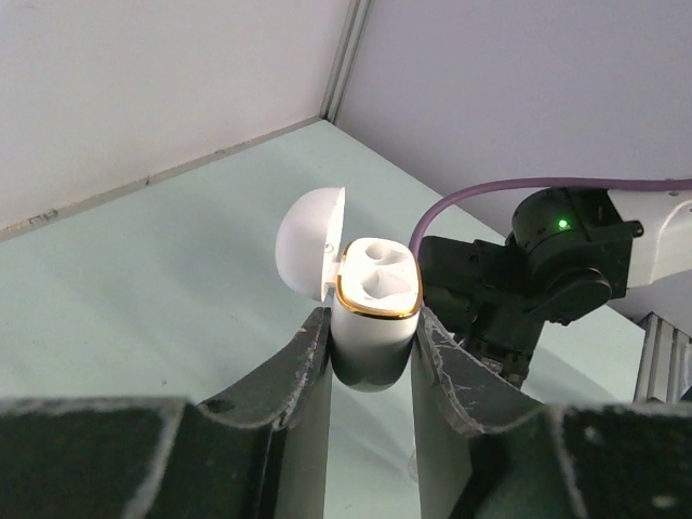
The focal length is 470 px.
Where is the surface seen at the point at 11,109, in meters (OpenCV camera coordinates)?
(-0.333, -0.150, 0.488)

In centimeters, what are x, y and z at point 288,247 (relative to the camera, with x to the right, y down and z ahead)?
(-1.4, -0.3, 11.7)

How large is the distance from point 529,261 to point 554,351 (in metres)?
0.403

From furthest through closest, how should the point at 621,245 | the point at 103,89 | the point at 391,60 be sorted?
1. the point at 391,60
2. the point at 103,89
3. the point at 621,245

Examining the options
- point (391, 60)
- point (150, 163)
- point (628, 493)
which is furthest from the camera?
point (391, 60)

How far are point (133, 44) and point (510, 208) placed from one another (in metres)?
0.641

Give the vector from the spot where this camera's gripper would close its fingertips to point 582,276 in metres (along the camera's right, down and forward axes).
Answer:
(0.142, -0.008, 0.138)

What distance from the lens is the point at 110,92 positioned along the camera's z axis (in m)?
0.563

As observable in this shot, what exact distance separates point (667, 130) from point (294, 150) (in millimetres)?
593

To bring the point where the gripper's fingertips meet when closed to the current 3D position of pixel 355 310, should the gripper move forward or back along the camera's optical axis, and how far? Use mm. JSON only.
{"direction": "back", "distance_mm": 37}

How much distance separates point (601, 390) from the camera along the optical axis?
0.620 meters

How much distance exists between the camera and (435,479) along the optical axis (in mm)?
78

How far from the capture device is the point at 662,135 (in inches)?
25.90

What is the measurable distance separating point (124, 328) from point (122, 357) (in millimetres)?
36

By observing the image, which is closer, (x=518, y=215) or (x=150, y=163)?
(x=518, y=215)

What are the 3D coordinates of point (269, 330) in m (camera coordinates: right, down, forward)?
(-0.087, 0.081, 0.544)

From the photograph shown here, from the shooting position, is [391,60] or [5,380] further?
[391,60]

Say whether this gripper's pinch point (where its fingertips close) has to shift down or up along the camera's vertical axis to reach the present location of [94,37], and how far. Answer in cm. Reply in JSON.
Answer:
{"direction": "up", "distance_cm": 25.4}

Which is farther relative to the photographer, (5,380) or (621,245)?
(5,380)

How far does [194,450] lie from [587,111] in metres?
0.810

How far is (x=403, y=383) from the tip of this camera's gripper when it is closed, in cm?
41.5

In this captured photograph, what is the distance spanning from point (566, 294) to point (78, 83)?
53.6cm

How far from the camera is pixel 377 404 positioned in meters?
0.512

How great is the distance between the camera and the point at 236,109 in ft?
2.484

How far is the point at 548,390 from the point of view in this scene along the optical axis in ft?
1.946

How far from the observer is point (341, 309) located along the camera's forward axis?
0.114m

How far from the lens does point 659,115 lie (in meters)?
0.650
